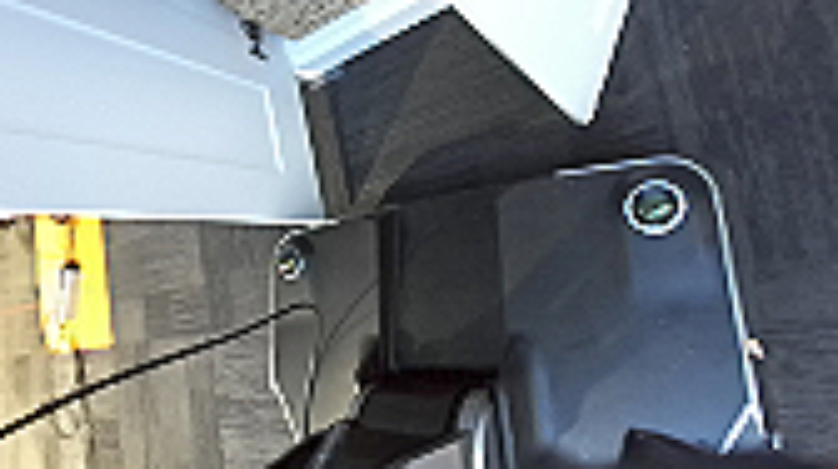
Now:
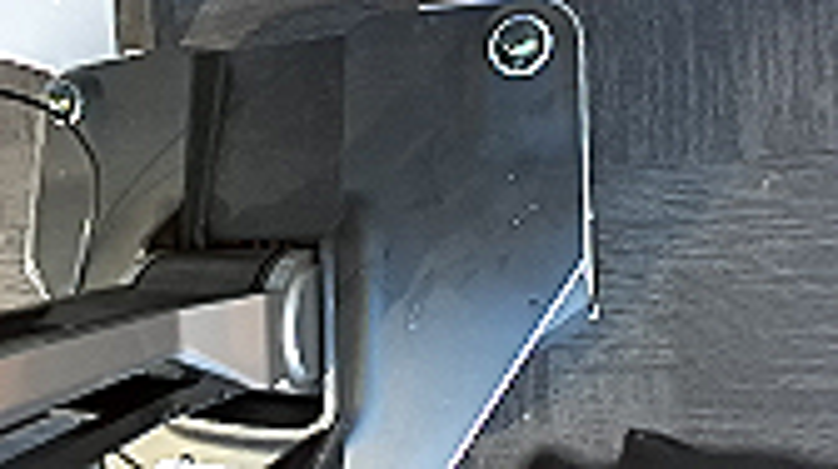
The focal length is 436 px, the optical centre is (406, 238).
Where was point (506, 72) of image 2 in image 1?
[645, 232]
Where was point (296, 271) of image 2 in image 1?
[480, 411]
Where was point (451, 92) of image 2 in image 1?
[595, 246]
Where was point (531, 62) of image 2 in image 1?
[667, 221]
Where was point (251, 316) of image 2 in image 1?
[455, 459]
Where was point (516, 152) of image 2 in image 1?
[664, 299]
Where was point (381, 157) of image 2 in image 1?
[538, 303]
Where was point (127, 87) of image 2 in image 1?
[332, 248]
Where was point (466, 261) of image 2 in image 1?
[628, 399]
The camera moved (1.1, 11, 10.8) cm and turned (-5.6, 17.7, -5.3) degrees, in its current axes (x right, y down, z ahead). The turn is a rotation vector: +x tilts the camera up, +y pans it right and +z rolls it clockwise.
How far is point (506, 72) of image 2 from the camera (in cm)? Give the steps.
In image 1: (645, 232)
Lens distortion: small
Corrected for the turn = (645, 232) rotated by (5.6, -17.7, 5.3) degrees = (493, 206)
Shift in y = 206 - 72 = 134 px
Pixels from centre = 206 - 238 = -32 px
Depth = (focal length × move down - pixels from centre × move ahead) / shift = (436 × 11 - (-32) × 10.8) / 134 = (4796 - (-345.6)) / 134 = 5141.6 / 134 = 38.4 cm
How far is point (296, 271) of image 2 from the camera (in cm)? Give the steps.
In image 1: (480, 411)
Lens distortion: small
Corrected for the turn = (480, 411) rotated by (5.6, -17.7, 5.3) degrees = (330, 363)
Shift in y = 363 - 271 = 92 px
Pixels from centre = 363 - 238 = 125 px
Depth = (focal length × move down - pixels from centre × move ahead) / shift = (436 × 11 - 125 × 10.8) / 92 = (4796 - 1350) / 92 = 3446 / 92 = 37.5 cm
